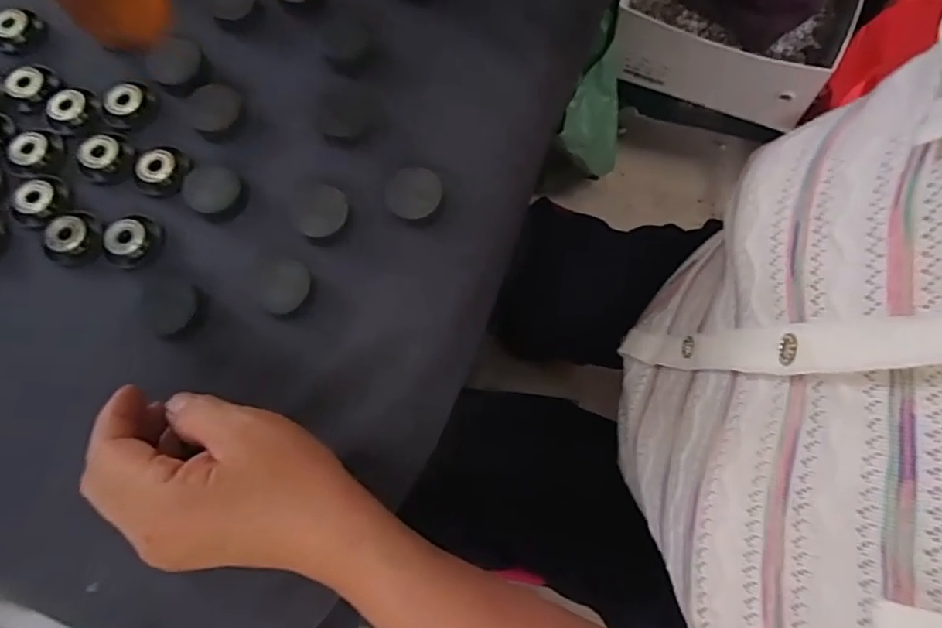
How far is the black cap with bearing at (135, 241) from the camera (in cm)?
33.8
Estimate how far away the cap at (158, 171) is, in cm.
35.2
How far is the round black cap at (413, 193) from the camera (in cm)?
34.8
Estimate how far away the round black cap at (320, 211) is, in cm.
34.5
